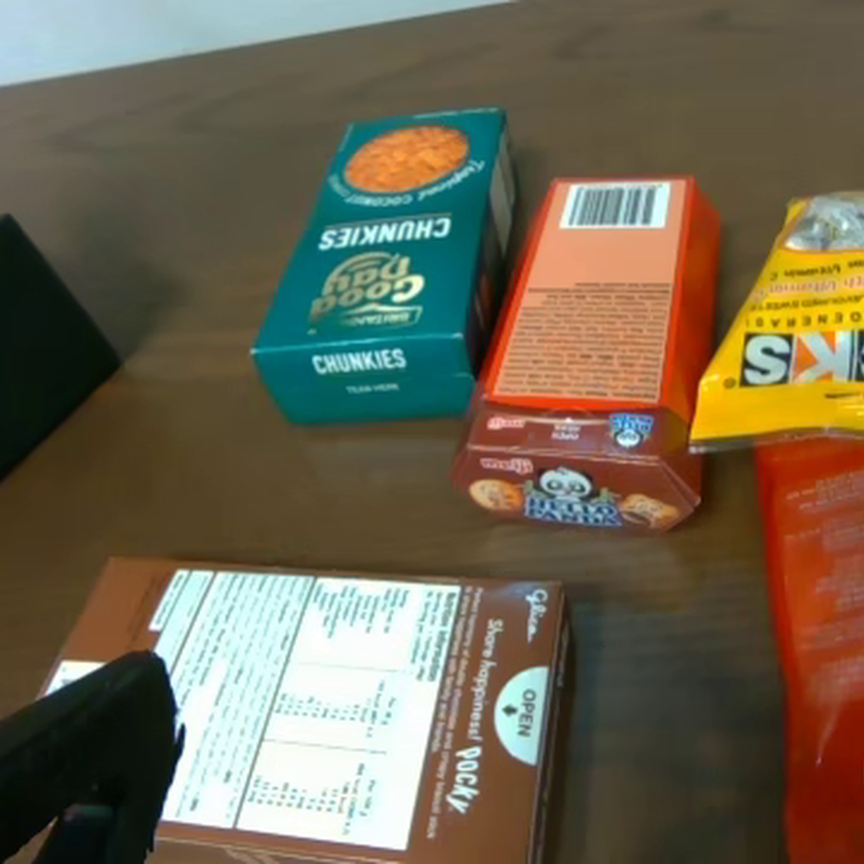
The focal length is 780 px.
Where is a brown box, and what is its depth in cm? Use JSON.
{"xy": [577, 457], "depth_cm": 23.2}
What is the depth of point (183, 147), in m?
0.473
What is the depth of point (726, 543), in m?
0.249
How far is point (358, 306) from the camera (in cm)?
27.8
